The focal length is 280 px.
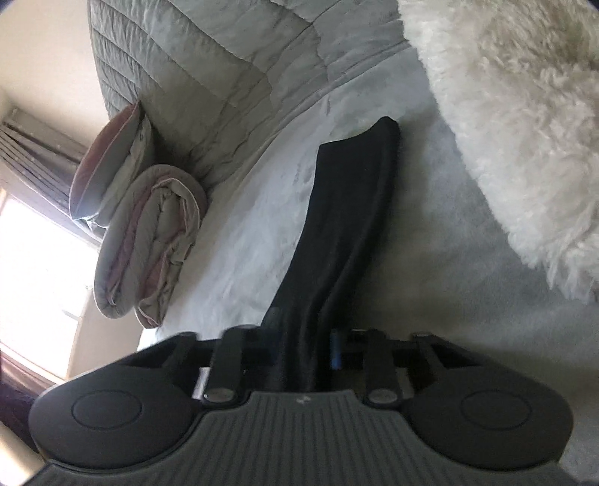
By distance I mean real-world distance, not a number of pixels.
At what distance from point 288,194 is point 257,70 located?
0.740ft

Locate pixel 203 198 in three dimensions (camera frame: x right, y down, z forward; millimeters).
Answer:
(-283, -146, 766)

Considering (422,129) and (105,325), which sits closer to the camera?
(422,129)

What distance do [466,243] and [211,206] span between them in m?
0.661

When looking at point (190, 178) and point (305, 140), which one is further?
point (190, 178)

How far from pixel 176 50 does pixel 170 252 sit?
0.544m

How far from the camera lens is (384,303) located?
0.144 m

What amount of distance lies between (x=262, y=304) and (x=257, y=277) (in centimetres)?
3.9

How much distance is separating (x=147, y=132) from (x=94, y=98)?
597 mm

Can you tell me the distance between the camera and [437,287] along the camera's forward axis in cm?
12.1

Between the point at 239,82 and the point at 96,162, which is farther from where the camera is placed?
the point at 96,162

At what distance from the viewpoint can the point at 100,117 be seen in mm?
1058

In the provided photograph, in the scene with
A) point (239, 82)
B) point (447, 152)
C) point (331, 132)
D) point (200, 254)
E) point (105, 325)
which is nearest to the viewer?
point (447, 152)

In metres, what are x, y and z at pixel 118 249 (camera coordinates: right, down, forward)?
(-0.531, 0.003, 0.688)

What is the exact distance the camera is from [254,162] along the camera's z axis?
47.1 centimetres

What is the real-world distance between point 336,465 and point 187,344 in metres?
0.058

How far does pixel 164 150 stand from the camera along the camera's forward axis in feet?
2.596

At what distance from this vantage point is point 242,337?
0.087 metres

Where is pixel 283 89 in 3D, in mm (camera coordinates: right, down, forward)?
(-26, -231, 358)

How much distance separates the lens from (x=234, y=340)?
8.4cm

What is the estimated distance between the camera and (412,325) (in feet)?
0.409

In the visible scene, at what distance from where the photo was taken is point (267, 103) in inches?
15.81

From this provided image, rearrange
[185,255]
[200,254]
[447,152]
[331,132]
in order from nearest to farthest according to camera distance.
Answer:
[447,152] < [331,132] < [200,254] < [185,255]
